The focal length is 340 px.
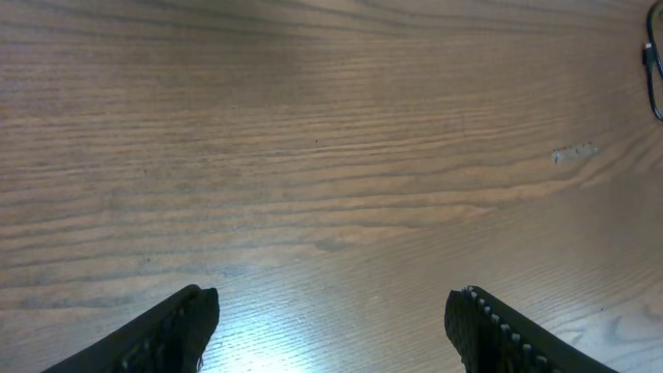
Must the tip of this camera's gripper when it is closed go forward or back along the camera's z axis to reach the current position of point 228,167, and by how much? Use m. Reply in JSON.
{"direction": "forward", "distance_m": 0.178}

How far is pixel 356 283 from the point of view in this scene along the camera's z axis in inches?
12.24

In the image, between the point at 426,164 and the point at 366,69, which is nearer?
the point at 366,69

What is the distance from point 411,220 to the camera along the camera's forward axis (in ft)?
1.09

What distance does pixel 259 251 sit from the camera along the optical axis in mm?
281

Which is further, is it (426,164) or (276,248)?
(426,164)

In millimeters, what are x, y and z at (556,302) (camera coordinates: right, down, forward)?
(268, 139, 401)

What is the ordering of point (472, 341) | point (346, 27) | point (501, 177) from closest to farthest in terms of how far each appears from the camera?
point (472, 341) < point (346, 27) < point (501, 177)

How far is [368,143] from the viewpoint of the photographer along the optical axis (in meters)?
0.32

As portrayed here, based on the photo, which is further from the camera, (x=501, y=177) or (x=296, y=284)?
(x=501, y=177)

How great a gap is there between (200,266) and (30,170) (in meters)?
0.13

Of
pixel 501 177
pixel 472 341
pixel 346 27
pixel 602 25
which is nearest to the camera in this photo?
pixel 472 341

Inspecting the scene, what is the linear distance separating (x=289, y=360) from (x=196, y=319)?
0.741 ft

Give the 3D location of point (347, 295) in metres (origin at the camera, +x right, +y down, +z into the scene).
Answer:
(0.012, 0.100, 0.308)

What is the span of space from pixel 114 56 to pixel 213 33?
7.4 cm

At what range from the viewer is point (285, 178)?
0.947 ft

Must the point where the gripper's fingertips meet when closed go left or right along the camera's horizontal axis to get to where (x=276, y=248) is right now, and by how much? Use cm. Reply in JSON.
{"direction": "left", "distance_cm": 4.8}

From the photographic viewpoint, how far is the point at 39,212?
0.753 ft

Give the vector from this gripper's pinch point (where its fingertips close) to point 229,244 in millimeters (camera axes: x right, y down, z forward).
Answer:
(-84, 13, 177)

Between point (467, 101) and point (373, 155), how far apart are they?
0.13 meters

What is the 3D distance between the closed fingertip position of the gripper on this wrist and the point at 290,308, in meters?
0.21

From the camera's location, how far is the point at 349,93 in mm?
310

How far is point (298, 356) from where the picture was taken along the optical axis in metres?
0.29

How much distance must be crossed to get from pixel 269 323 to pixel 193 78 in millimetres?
210

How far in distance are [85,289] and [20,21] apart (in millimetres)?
189

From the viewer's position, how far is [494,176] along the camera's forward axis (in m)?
0.37

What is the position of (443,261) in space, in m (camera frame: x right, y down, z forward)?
(0.113, 0.077, 0.345)
